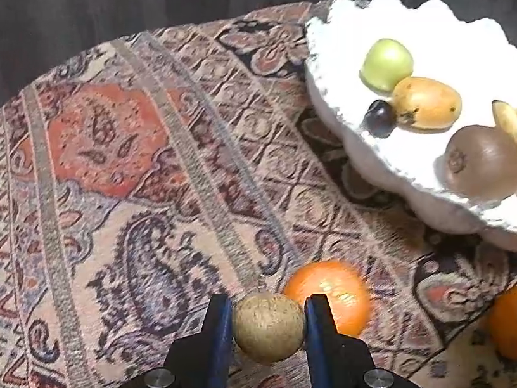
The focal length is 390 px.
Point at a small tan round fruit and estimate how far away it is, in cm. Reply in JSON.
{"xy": [269, 328], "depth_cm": 10.6}
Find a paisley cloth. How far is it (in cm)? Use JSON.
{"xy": [121, 182], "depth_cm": 24.7}
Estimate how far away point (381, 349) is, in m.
0.197
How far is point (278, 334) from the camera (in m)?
0.106
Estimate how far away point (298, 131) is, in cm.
29.2
